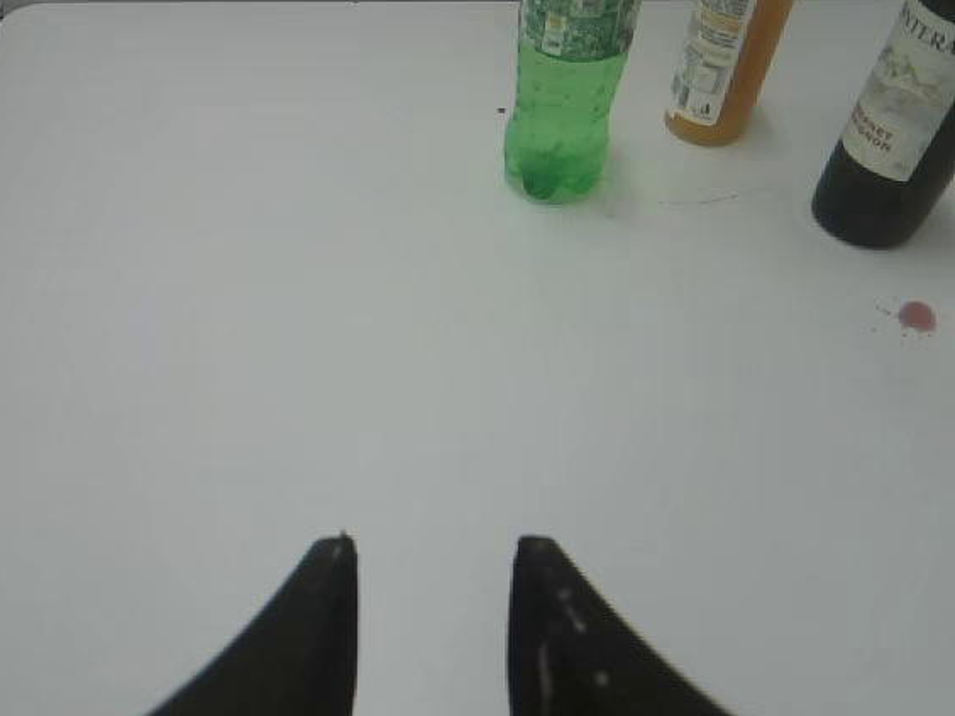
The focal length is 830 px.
From the jaws, how far left or right is the white label at (720, 27), in centimeters? -> 15.5 centimeters to the right
Check whether the bottle at (573, 39) lies right of the TCP. (yes/no) -> yes
How far must the jaws travel forward to reach the level of the bottle at (573, 39), in centimeters? -> 31.3 centimeters
How far in front of the tool tip does the white label at (720, 27) sit along the gripper's pointing direction, ignoring sideways offset, in centimeters? -> 37.9 centimeters
